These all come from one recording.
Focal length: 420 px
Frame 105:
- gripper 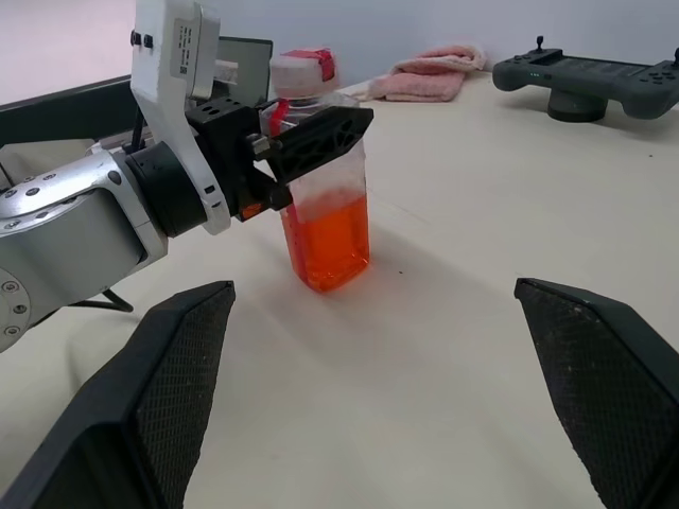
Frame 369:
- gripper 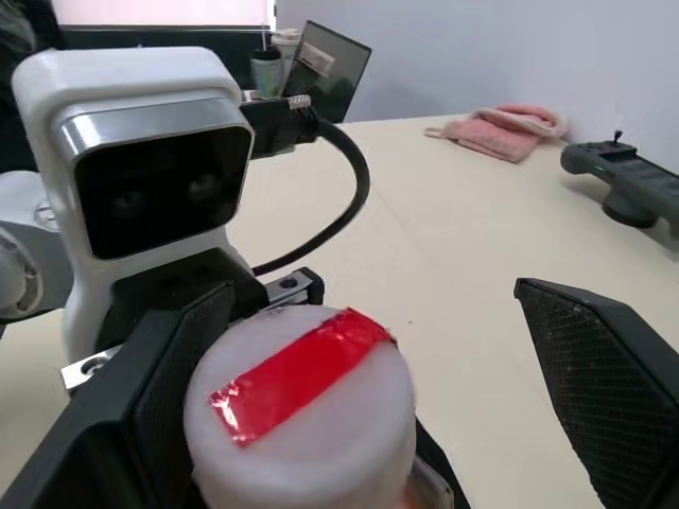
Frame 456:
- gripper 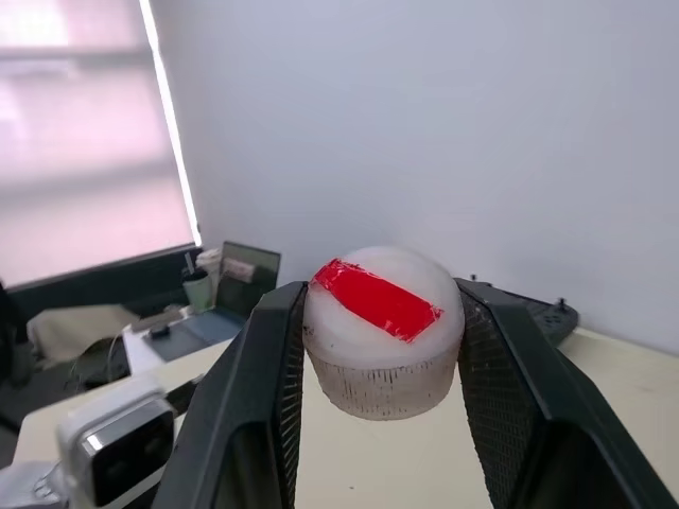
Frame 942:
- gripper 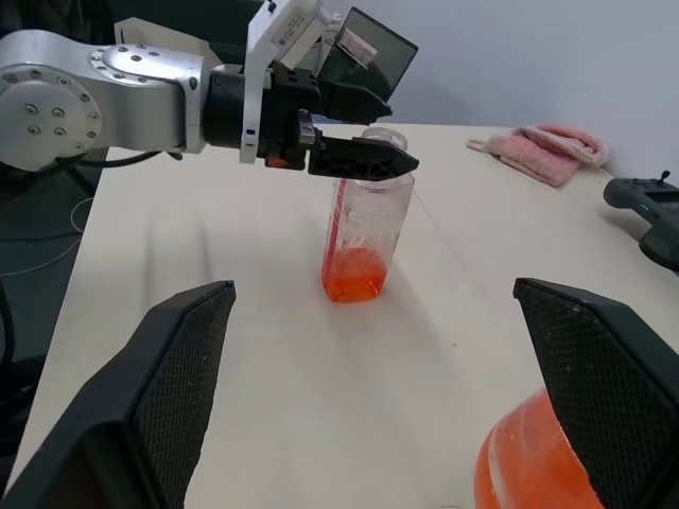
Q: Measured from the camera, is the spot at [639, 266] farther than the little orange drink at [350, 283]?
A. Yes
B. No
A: A. Yes
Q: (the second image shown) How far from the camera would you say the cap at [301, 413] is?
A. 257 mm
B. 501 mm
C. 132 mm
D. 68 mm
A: D. 68 mm
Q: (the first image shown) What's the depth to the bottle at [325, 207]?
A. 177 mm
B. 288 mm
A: B. 288 mm
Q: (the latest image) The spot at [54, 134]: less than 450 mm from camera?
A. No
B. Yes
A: B. Yes
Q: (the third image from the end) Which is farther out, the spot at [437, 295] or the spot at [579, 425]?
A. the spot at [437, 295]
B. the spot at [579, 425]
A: A. the spot at [437, 295]
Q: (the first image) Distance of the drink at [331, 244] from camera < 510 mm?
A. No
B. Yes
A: B. Yes
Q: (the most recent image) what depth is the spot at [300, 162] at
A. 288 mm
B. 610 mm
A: A. 288 mm
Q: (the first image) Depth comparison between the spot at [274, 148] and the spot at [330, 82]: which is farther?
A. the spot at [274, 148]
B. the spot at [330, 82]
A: B. the spot at [330, 82]
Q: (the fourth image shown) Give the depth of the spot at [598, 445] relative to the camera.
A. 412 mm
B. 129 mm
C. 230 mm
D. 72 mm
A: D. 72 mm
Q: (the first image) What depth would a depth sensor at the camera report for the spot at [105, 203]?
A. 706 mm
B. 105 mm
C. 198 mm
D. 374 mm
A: C. 198 mm
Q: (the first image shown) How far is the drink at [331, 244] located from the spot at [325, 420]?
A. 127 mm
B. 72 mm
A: A. 127 mm
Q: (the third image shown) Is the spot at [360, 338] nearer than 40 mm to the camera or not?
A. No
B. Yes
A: A. No
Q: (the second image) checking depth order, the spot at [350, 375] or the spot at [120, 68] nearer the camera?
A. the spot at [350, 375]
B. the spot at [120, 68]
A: A. the spot at [350, 375]
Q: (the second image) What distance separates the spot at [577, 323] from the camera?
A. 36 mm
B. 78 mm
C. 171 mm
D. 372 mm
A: B. 78 mm
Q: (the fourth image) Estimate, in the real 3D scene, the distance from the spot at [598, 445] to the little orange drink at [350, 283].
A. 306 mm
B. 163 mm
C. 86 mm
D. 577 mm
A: A. 306 mm
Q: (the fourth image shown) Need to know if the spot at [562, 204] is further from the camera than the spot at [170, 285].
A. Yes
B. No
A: A. Yes
